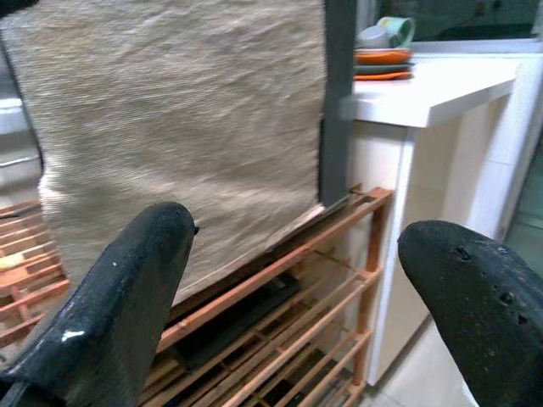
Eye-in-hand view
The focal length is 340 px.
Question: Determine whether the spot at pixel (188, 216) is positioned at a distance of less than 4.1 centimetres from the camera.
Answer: no

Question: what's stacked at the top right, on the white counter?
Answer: Dishes with cups on top

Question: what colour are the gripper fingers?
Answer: Black

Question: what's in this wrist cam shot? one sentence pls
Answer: Two black gripper fingers in front of a brown slatted rack with a beige cloth-like sheet above it, and a white counter with stacked dishes and cups behind.

